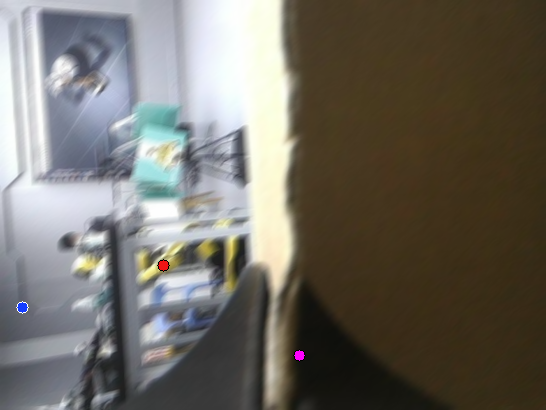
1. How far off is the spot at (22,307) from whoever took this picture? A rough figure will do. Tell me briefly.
That's 4.3m.
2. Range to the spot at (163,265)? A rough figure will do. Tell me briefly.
About 3.5m from the camera.
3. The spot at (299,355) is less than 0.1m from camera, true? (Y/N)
Y
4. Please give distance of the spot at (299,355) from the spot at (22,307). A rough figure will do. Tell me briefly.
Close to 5.0m.
